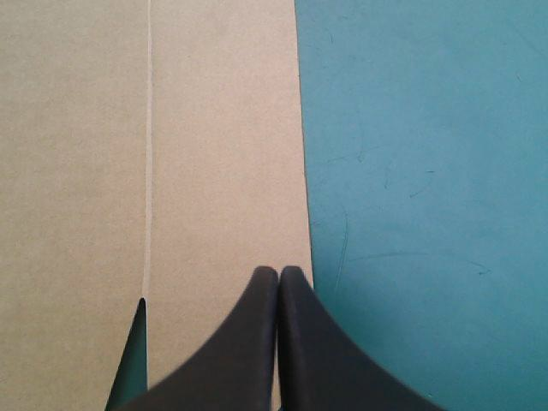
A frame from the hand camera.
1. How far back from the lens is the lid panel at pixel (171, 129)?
27.5 cm
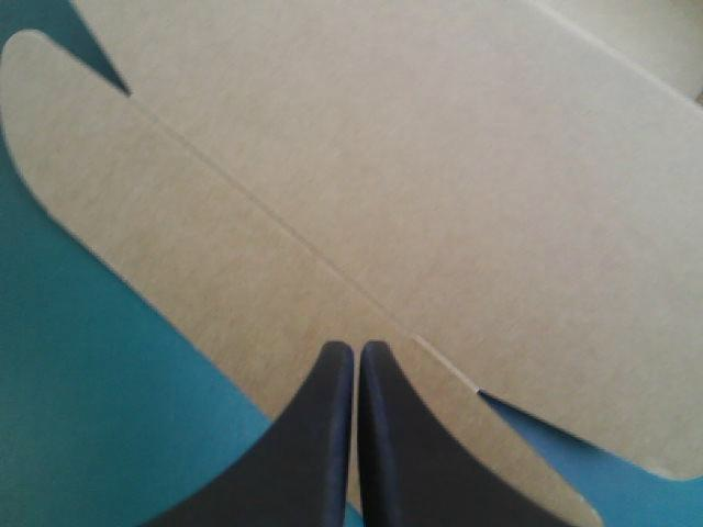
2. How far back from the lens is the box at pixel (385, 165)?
18.7 cm
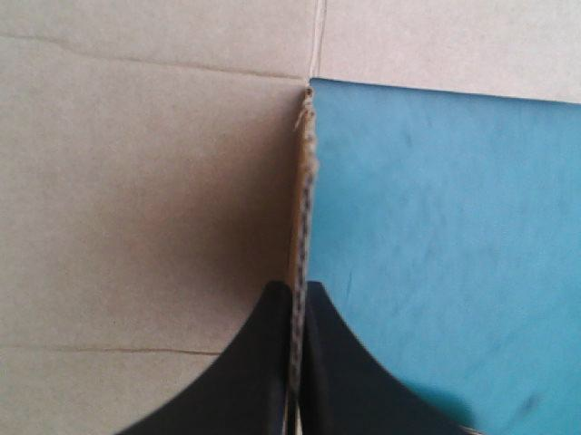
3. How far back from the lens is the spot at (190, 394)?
6.9 cm
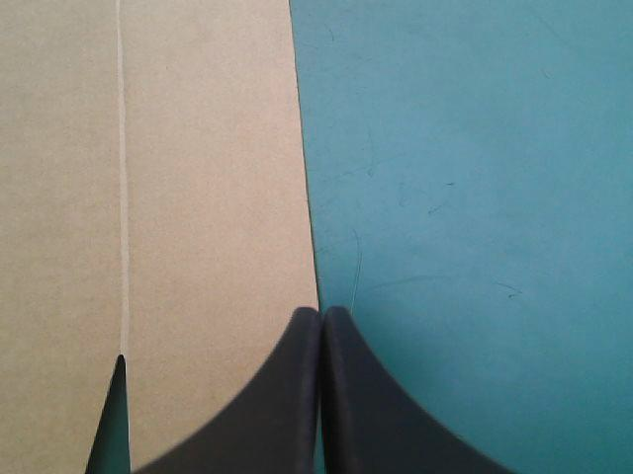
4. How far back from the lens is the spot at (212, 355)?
24.8 cm
